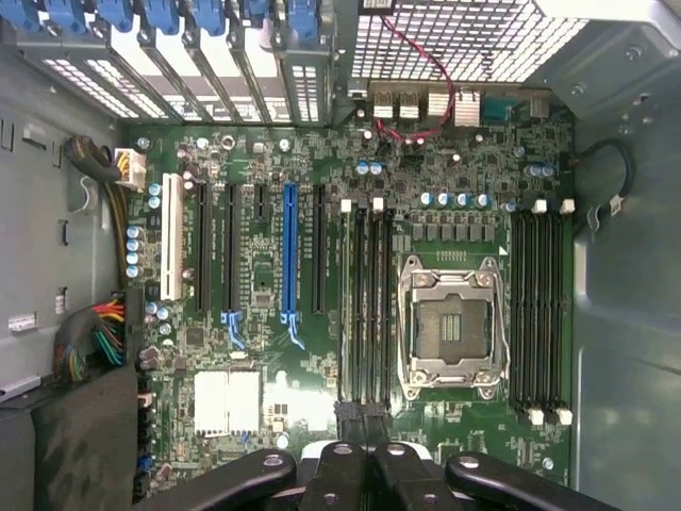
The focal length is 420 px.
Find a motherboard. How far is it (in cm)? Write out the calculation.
Pixel: (320, 268)
Endpoints: (147, 303), (571, 296)
Span in the image = sqrt((571 - 147)**2 + (303 - 296)**2) = 424 px
Physical span ~ 30.8 cm
Distance = focal length * physical span / span in the image = 420 * 30.8 / 424 = 30.5 cm
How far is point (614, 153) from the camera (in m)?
0.266
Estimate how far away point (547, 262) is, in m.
0.308
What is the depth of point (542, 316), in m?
0.306
